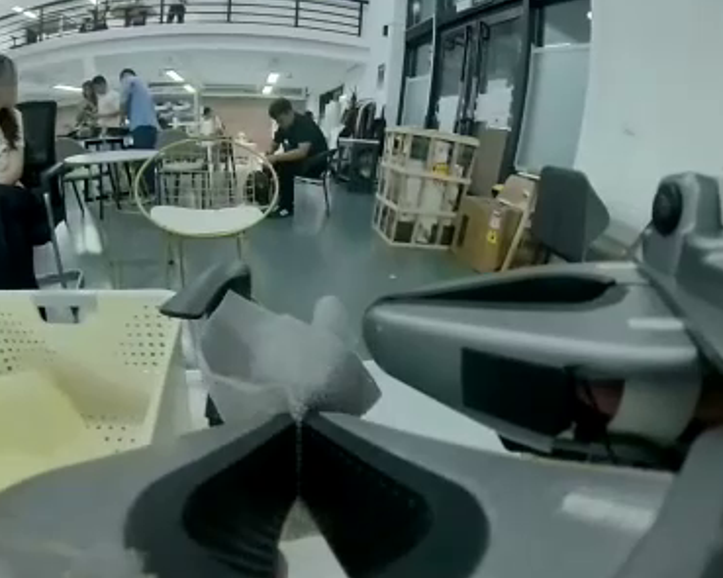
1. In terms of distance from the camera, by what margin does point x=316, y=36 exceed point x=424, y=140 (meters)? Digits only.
2.29
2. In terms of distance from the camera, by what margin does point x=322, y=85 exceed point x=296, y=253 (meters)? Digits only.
3.21
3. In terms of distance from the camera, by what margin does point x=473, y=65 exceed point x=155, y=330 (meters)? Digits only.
2.81
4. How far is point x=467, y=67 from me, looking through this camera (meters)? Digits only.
3.13
